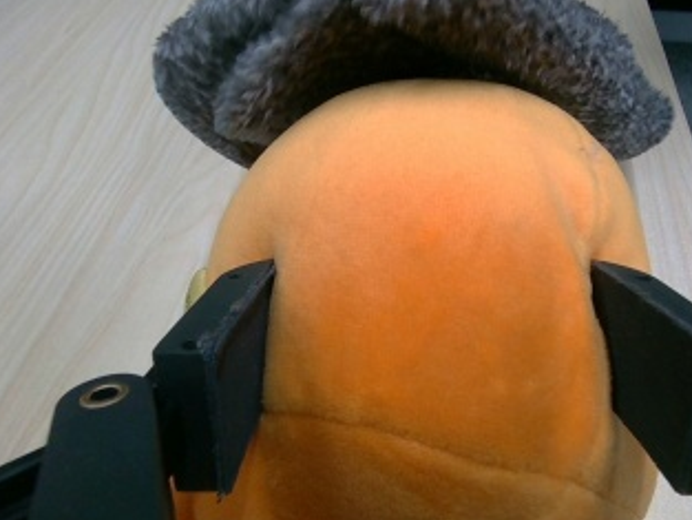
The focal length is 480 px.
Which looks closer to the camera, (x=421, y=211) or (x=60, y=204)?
(x=421, y=211)

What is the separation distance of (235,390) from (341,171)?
0.043m

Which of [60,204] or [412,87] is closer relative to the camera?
[412,87]

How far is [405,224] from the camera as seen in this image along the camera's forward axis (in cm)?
8.5

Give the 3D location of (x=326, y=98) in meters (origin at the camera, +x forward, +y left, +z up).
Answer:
(0.106, 0.004, 0.035)

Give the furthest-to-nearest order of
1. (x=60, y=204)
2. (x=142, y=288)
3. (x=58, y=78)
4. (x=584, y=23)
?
1. (x=58, y=78)
2. (x=60, y=204)
3. (x=142, y=288)
4. (x=584, y=23)

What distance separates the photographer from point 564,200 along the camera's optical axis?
0.289ft

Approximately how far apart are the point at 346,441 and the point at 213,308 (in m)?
0.031

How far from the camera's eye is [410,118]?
0.301 feet

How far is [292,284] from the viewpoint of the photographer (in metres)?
0.089

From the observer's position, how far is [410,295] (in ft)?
0.273

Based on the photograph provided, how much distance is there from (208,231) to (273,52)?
13.9cm

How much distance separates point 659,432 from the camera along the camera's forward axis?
0.233 feet

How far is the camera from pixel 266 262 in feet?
0.310

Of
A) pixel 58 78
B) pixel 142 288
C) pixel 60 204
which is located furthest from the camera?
pixel 58 78

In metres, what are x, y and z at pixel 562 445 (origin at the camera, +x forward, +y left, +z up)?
(0.078, -0.037, -0.032)

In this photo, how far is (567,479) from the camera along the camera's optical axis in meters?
0.078

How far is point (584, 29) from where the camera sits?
4.21 inches

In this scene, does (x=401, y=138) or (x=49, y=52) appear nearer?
(x=401, y=138)

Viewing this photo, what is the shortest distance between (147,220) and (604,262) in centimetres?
22.4

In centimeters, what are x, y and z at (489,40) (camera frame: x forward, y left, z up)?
(9.3, -2.8, 4.3)

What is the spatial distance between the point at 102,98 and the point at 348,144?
0.989 feet

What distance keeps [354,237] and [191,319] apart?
30 mm
